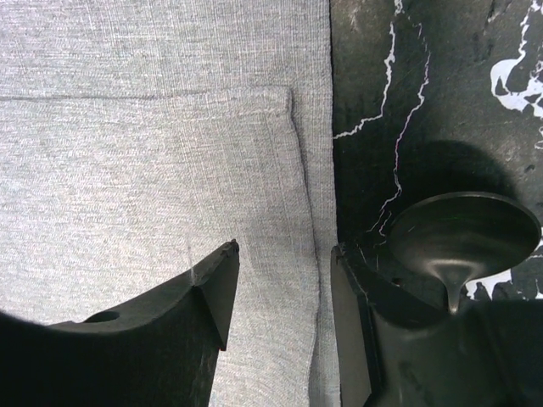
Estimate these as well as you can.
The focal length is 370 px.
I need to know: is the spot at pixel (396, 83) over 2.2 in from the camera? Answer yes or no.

yes

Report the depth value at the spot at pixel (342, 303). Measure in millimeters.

approximately 105 mm

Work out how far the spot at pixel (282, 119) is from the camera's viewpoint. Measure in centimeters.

approximately 14.0 cm

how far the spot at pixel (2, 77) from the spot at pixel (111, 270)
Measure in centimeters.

approximately 10.5 cm

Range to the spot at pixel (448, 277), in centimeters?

approximately 13.8 cm

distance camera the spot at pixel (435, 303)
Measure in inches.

approximately 6.1 in

